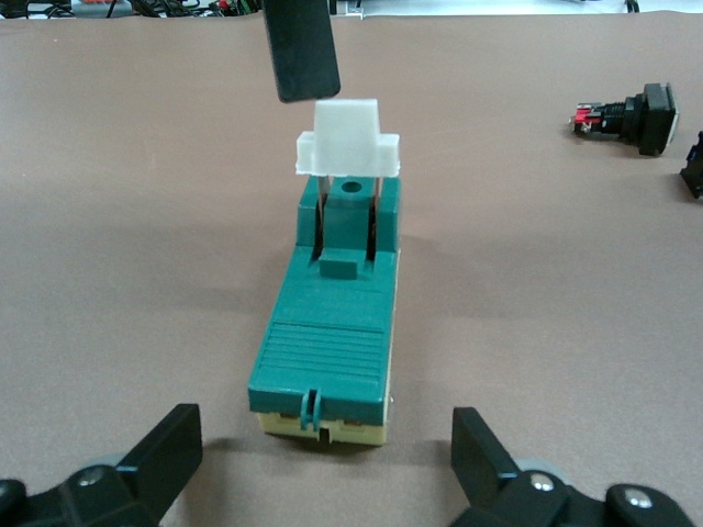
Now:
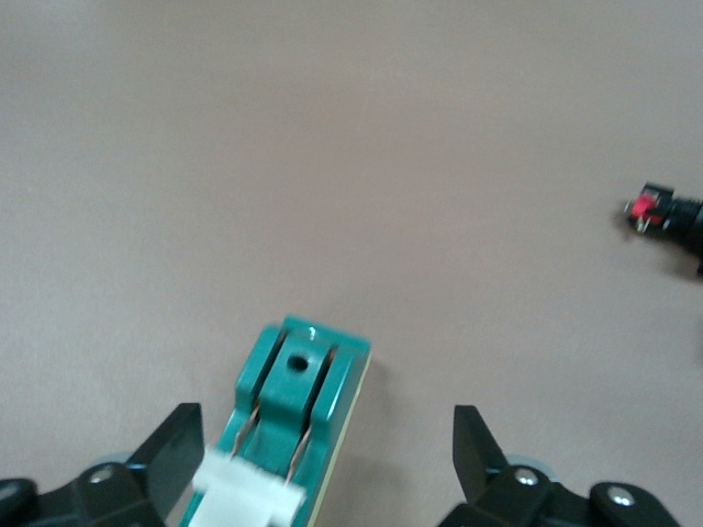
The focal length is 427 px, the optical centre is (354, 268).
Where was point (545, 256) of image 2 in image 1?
[520, 159]
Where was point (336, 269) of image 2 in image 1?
hidden
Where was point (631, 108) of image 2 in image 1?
[545, 78]
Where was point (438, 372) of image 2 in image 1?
[464, 235]
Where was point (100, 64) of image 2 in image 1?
[78, 96]
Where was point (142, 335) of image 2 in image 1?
[170, 254]
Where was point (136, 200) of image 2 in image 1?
[138, 170]
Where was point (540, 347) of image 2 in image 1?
[542, 209]
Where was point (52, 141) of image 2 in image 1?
[40, 145]
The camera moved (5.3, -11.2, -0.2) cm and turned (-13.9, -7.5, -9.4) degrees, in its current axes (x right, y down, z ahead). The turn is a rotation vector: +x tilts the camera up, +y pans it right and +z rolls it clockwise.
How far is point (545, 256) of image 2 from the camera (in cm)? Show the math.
Match in image 1: (520, 159)
Lens distortion: small
With the camera's turn undone = (520, 159) rotated by (13.9, 7.5, 9.4) degrees = (636, 67)
Shift in y = 67 - 256 = -189 px
Pixels from centre = 67 - 268 = -201 px
Depth = (focal length * move down - pixels from centre * move ahead) / shift = (427 * (-11.2) - (-201) * (-0.2)) / (-189) = (-4782.4 - 40.2) / (-189) = -4822.6 / (-189) = 25.5 cm
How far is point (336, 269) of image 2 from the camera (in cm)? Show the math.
Match in image 1: hidden, so can't triangulate
Depth: about 25.0 cm
